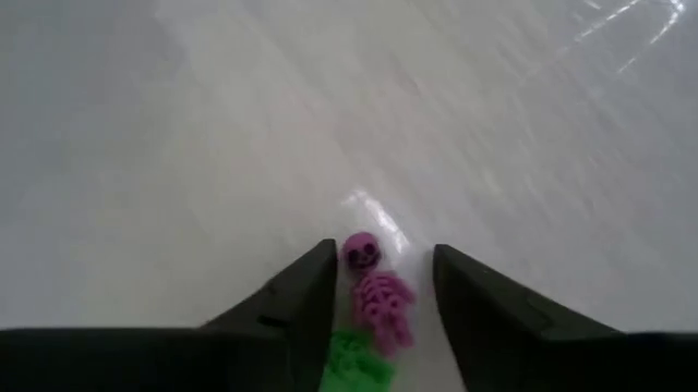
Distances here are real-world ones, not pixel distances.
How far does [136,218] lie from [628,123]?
176 millimetres

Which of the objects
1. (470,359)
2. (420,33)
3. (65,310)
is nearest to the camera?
(470,359)

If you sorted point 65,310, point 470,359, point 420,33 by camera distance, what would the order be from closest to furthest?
point 470,359 → point 65,310 → point 420,33

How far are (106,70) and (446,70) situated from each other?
125 mm

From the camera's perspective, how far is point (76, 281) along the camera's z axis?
108 millimetres

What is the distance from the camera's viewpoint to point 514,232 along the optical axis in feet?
0.385

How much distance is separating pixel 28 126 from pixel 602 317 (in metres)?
0.200

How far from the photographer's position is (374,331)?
0.098 m

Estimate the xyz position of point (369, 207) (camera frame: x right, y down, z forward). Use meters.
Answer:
(0.006, 0.003, 0.118)

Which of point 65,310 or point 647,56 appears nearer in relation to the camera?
point 65,310

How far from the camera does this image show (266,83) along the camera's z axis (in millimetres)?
129

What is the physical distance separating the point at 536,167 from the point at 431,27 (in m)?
0.066

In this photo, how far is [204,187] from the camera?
0.118 metres

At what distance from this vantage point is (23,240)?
4.38 inches

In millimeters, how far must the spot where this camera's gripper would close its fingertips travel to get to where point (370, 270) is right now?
6

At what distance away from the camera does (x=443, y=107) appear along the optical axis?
129mm

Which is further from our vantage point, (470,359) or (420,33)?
(420,33)

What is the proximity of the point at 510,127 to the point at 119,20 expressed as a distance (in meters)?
0.152

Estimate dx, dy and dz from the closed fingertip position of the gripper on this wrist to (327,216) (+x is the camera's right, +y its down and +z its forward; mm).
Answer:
(-18, -12, 8)

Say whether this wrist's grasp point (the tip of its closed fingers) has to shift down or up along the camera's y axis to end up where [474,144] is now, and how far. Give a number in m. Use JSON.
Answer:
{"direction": "up", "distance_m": 0.037}

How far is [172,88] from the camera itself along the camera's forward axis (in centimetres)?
12.7

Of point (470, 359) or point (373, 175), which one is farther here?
point (373, 175)

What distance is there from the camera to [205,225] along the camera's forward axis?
11.4 cm

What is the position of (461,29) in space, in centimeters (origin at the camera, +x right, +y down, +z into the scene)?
(4.4, -6.5, 13.8)

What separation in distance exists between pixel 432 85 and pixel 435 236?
0.056 meters

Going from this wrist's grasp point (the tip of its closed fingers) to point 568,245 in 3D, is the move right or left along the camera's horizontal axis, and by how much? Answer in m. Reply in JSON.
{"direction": "right", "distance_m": 0.062}

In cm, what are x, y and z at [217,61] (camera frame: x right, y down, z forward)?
(-4.9, -5.0, 13.1)
